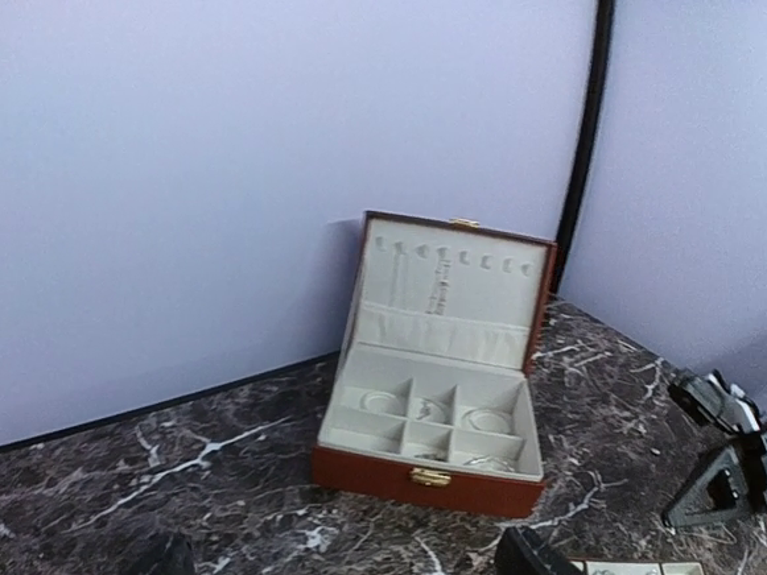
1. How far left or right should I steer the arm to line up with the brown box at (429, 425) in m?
0.097 m right
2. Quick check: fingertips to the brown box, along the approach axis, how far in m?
approximately 0.331 m
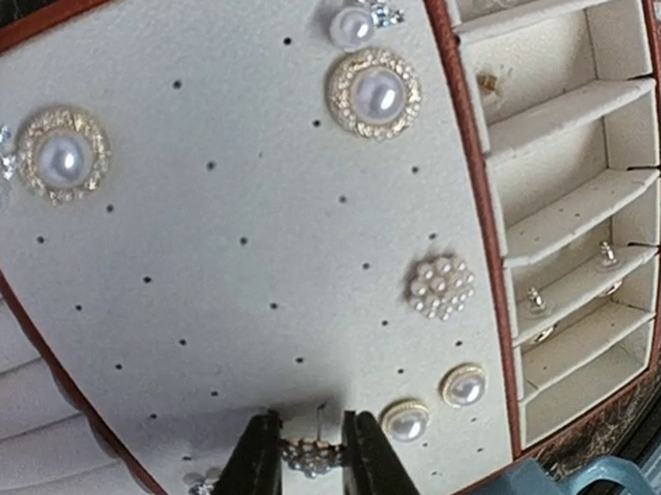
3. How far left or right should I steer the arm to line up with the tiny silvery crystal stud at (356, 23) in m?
0.006 m right
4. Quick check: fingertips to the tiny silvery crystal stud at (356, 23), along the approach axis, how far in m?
approximately 0.016 m
